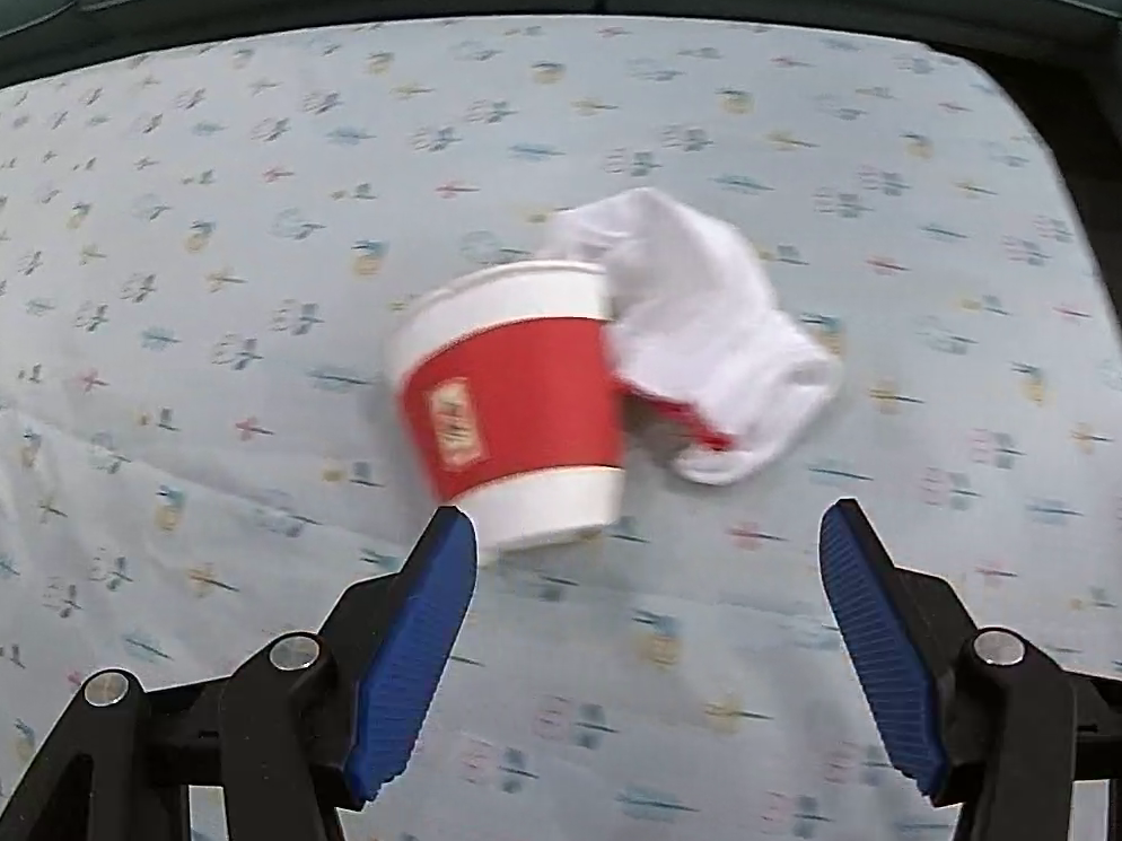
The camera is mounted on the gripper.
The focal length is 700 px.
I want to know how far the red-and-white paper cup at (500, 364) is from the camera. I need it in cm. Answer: approximately 21.1 cm
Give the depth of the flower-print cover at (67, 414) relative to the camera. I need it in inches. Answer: approximately 9.1 in
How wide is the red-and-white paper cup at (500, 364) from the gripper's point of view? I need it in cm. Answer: approximately 7.1 cm
